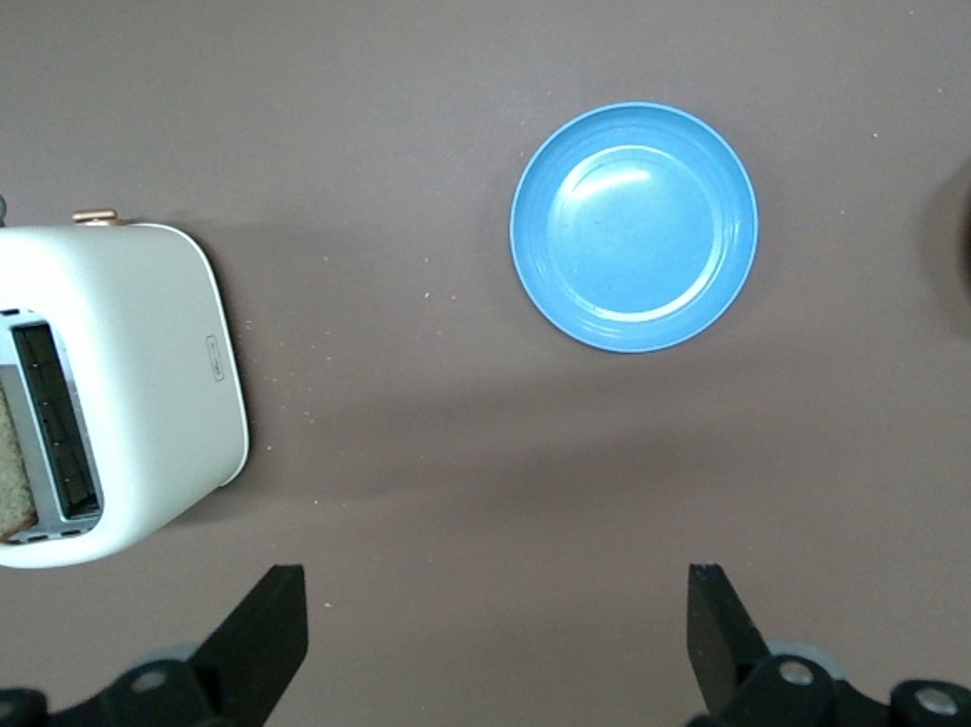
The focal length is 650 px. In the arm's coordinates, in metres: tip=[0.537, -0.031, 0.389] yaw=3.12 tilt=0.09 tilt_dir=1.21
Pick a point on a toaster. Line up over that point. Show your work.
Toaster: at (124, 427)
Where the gripper would land: (542, 324)
Offset right in the image ≈ -0.263 m
Offset up in the image ≈ -0.035 m
Image right, in the arm's axes = (cos(yaw), sin(yaw)) = (cos(3.12), sin(3.12)) = (-1.000, 0.022)
Image up, in the arm's axes = (-sin(yaw), cos(yaw)) = (-0.022, -1.000)
Move = offset right × image right + offset up × image up = -0.263 × (-1.000, 0.022) + (-0.035) × (-0.022, -1.000) = (0.264, 0.029) m
New position = tip + move = (0.537, -0.031) + (0.264, 0.029) = (0.801, -0.002) m
Length of the move = √(0.264² + 0.029²) = 0.266 m
Lined up to begin with (within 0.02 m)? 0.266 ≥ 0.02, so no
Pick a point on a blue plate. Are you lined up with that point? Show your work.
Blue plate: at (632, 226)
Where the gripper would land: (542, 324)
Offset right in the image ≈ 0.076 m
Offset up in the image ≈ 0.081 m
Image right, in the arm's axes = (cos(yaw), sin(yaw)) = (cos(3.12), sin(3.12)) = (-1.000, 0.022)
Image up, in the arm's axes = (-sin(yaw), cos(yaw)) = (-0.022, -1.000)
Move = offset right × image right + offset up × image up = 0.076 × (-1.000, 0.022) + 0.081 × (-0.022, -1.000) = (-0.078, -0.079) m
New position = tip + move = (0.537, -0.031) + (-0.078, -0.079) = (0.459, -0.110) m
Length of the move = √((-0.078)² + (-0.079)²) = 0.111 m
Lined up (within 0.02 m)? 0.111 ≥ 0.02, so no
